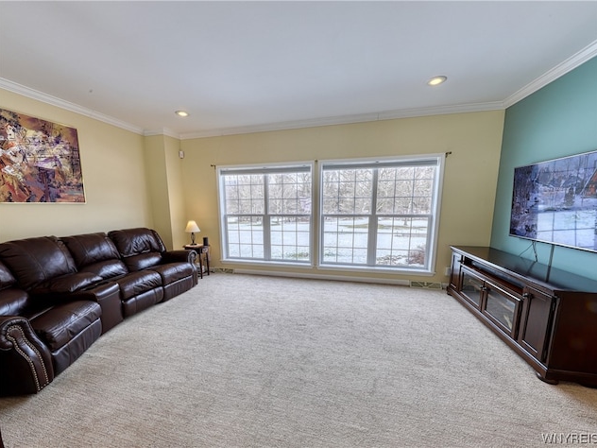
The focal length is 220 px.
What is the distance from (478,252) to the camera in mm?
2632

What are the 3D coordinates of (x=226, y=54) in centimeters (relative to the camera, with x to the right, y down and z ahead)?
(-62, -145, 184)

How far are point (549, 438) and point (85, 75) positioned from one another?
4507 mm

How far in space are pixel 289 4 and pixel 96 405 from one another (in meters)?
2.91

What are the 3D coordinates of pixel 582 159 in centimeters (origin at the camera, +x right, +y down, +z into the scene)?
(238, -54, 180)

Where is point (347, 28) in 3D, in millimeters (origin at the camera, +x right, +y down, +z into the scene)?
(358, -1435, 1584)

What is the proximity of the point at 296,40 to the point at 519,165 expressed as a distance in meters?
2.86

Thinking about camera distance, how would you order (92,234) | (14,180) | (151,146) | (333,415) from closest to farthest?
(333,415)
(14,180)
(92,234)
(151,146)

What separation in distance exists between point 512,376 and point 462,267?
1345mm

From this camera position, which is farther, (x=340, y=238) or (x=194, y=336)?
(x=340, y=238)

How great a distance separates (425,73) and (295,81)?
130cm

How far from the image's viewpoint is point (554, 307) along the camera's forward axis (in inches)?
61.8

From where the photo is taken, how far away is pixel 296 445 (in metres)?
1.20

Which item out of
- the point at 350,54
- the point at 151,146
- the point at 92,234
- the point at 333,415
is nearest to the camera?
the point at 333,415

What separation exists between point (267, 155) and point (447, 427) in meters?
3.63

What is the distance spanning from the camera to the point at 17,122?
7.69 feet

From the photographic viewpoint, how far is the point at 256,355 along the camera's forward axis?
189 cm

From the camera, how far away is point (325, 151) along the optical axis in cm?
342

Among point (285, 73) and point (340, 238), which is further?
point (340, 238)

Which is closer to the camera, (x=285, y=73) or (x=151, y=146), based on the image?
(x=285, y=73)

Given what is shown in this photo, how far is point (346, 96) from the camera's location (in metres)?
2.64

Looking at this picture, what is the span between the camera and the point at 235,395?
4.96 ft

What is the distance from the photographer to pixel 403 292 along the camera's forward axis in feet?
10.3
